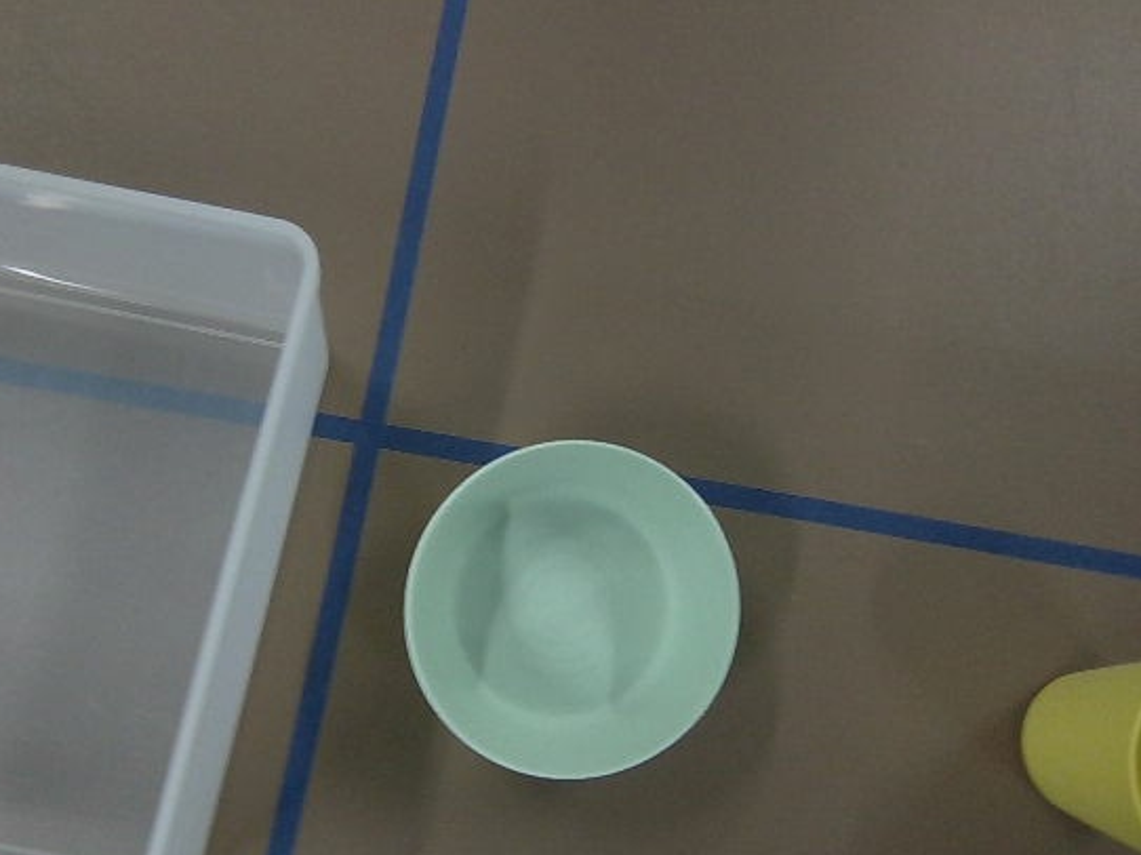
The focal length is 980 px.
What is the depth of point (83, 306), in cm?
38.7
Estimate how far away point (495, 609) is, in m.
0.386
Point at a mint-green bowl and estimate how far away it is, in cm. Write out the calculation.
Pixel: (573, 609)
Edges: (572, 441), (572, 778)
Apparent span = 778 - 441 = 337 px
True span ≈ 12.1 cm
Depth = focal length * true span / apparent span = 980 * 12.1 / 337 = 35.2 cm
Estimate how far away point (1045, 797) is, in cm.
39.3
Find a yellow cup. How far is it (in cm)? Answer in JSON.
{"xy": [1116, 740], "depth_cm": 33.3}
